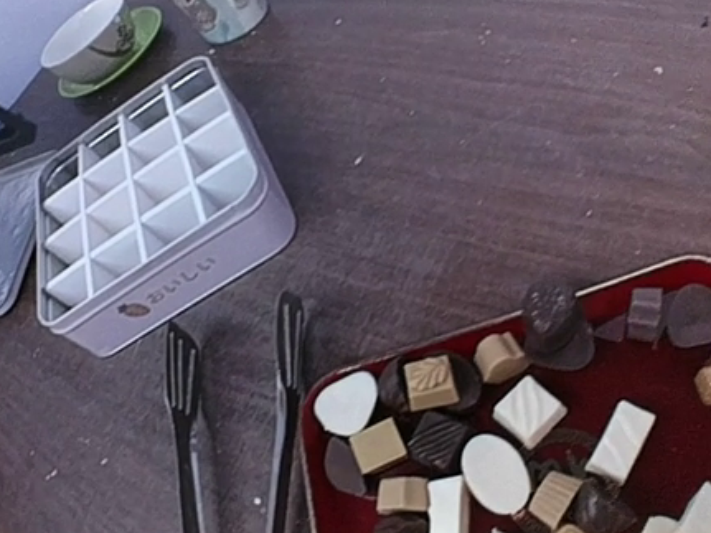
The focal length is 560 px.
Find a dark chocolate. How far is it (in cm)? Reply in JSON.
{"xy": [437, 439], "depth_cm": 25.5}
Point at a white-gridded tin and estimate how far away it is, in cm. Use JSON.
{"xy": [164, 203], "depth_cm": 35.0}
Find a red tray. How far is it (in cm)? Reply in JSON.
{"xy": [695, 446], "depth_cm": 22.3}
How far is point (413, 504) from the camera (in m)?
0.239
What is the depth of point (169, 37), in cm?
57.4
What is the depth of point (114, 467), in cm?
33.1
